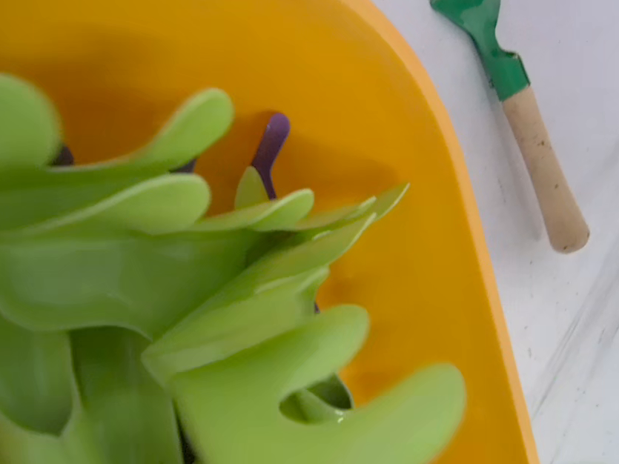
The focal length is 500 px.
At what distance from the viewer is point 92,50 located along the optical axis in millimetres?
91

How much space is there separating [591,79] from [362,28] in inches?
13.85

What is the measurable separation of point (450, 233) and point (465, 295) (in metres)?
0.017

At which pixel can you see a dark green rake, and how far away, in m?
(516, 73), 0.265 m

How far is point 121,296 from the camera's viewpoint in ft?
0.275

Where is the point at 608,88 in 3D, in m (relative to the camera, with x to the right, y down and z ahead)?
(0.252, -0.111, 0.410)

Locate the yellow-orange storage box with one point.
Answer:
(400, 83)

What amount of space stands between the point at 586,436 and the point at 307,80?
303 millimetres

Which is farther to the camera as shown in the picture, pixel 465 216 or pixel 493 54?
pixel 493 54

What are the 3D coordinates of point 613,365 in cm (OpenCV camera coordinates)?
(22.9, 9.4, 34.7)

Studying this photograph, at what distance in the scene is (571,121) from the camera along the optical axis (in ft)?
1.148

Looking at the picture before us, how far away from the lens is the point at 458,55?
0.853 feet

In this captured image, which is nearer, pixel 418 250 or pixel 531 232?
pixel 418 250

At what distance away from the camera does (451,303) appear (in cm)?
14.0

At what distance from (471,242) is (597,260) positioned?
27.7 centimetres

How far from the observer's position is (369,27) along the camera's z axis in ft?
0.369

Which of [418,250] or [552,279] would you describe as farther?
[552,279]

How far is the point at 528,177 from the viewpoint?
0.963ft

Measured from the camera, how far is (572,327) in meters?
0.308
